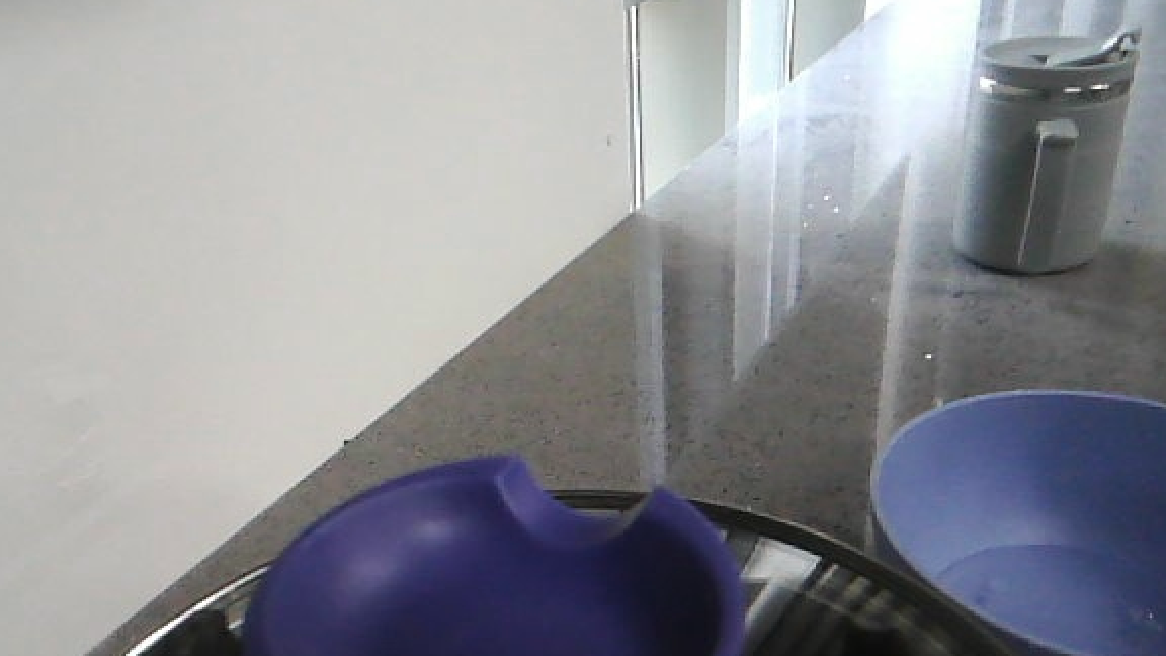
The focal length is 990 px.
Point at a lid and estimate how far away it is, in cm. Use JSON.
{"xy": [1021, 63], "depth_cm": 58.6}
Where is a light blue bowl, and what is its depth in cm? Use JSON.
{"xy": [1035, 503], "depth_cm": 39.7}
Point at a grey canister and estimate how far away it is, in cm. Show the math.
Location: (1049, 100)
Opposite edges: (1017, 271), (1062, 36)
Size in pixels = sqrt((1062 - 1017)**2 + (271 - 36)**2) = 239 px
Real size ~ 14.2 cm
Depth = focal length * real size / size in pixels = 990 * 14.2 / 239 = 58.8 cm
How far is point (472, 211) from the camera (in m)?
0.575
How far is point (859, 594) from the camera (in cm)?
18.4
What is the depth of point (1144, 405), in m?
0.373
